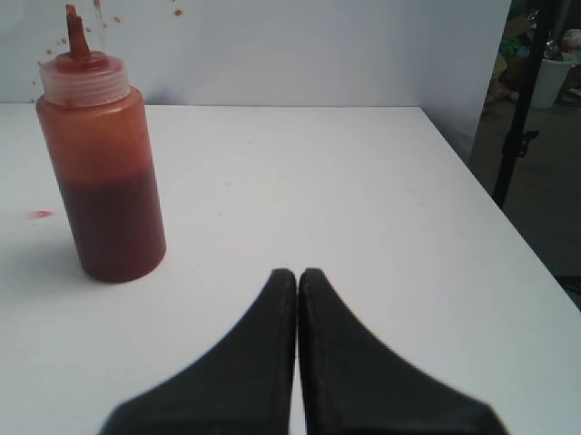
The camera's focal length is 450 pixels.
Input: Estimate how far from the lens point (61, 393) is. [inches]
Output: 10.8 inches
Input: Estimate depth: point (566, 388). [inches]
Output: 11.4 inches
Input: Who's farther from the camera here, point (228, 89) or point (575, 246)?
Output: point (575, 246)
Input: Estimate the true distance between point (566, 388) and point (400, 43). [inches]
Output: 19.2 inches
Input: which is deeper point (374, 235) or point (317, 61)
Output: point (317, 61)
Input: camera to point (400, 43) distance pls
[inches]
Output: 25.0 inches
